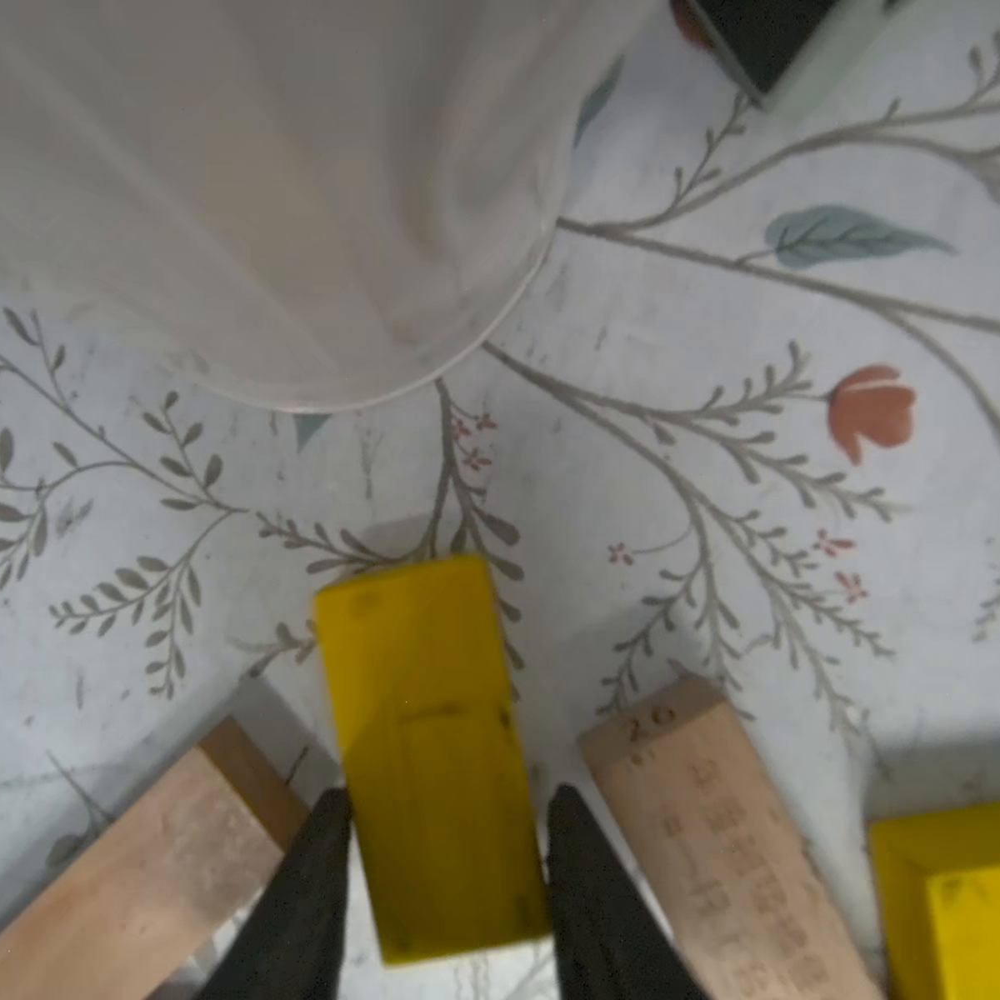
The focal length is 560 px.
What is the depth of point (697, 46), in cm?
9.9
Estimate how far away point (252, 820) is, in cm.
9.3
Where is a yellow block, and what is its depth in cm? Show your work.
Location: (409, 633)
Endpoints: (346, 776), (518, 743)
Apparent span = √((518 − 346)² + (776 − 743)²) = 175 px
Actual span ≈ 2.8 cm
Distance from the camera = focal length × actual span ÷ apparent span = 560 × 2.8 ÷ 175 = 9.0 cm
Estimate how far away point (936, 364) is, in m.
0.097
